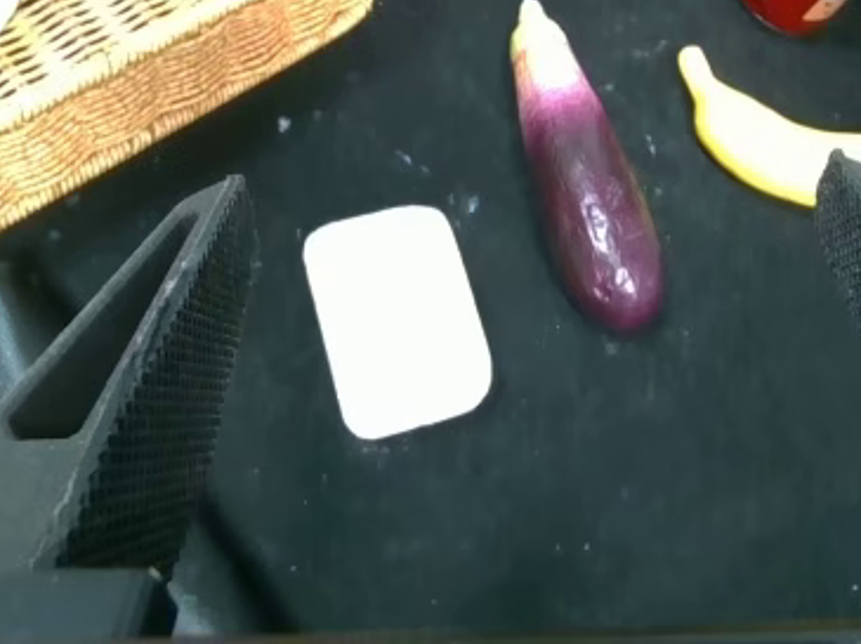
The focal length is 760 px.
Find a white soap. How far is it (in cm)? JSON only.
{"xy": [402, 329], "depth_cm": 29.3}
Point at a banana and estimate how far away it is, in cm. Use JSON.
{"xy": [763, 147], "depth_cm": 36.5}
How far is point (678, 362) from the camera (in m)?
0.34
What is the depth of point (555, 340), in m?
0.33
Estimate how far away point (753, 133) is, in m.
0.37
